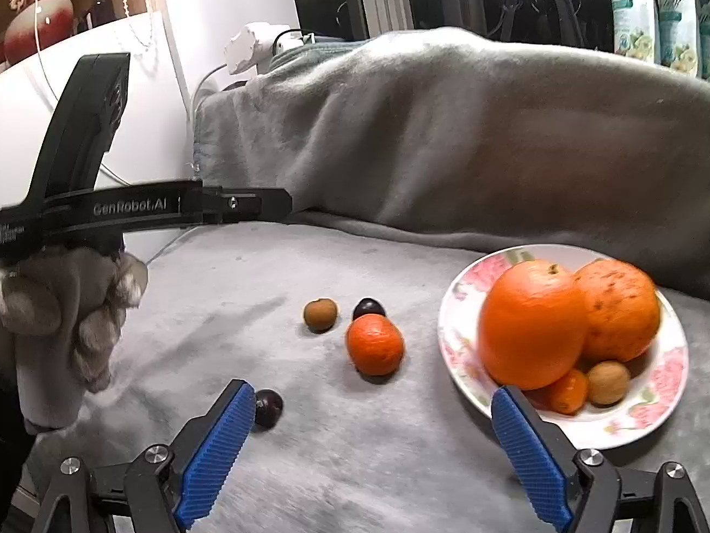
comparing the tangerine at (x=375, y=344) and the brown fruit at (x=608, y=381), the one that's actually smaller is the brown fruit.
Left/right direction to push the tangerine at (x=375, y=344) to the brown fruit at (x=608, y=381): right.
